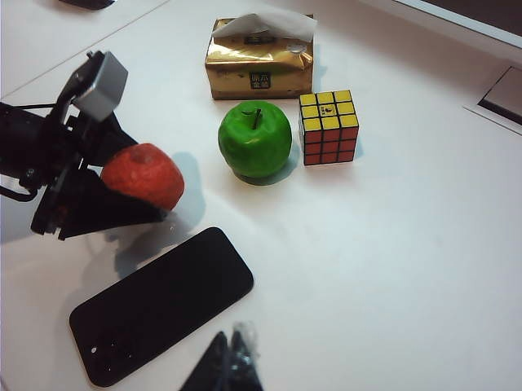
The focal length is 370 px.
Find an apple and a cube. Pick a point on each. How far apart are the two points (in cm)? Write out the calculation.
Apple: pixel (254, 136), depth ≈ 37.3 cm
Cube: pixel (329, 122), depth ≈ 39.0 cm
Gap across the image ≈ 7.9 cm
Depth gap = 39.0 − 37.3 = 1.7 cm
Straight-line distance = √(gap across the image² + depth gap²) = √(7.9² + 1.7²) = 8.1 cm
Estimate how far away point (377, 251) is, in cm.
36.7
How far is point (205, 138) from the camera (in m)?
0.469
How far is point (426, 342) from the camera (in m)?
0.318
